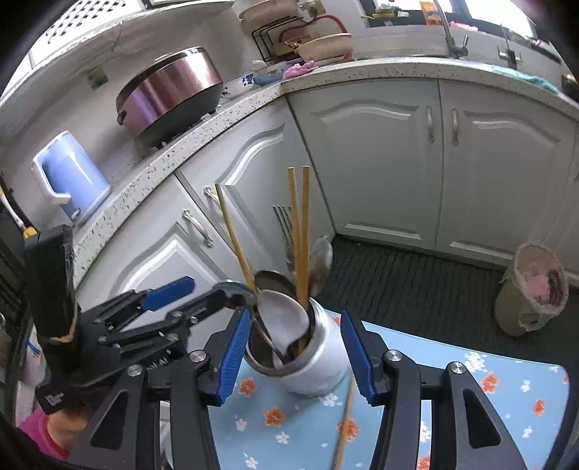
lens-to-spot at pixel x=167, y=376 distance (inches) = 2.6
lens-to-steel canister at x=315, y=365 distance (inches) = 6.9
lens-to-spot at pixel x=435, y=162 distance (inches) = 20.0
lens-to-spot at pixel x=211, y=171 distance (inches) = 17.6
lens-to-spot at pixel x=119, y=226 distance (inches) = 11.5
